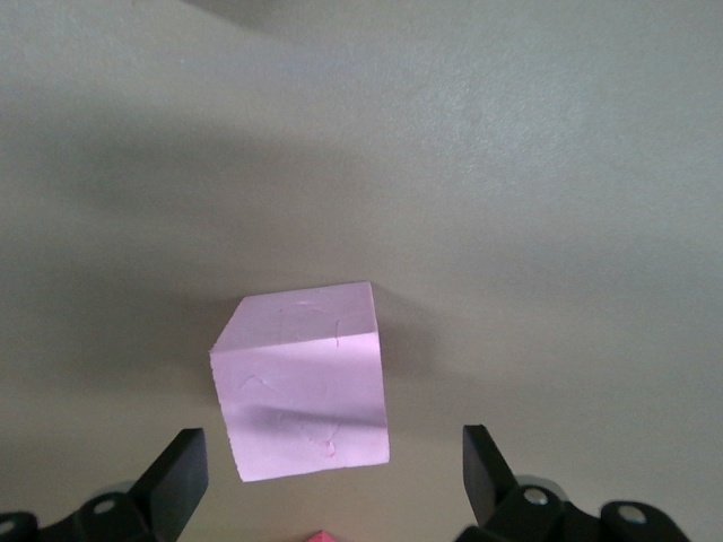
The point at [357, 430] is 6 centimetres above the table.
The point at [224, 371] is 6 centimetres above the table.
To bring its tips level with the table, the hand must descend 7 centimetres.
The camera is 21 centimetres above the table.
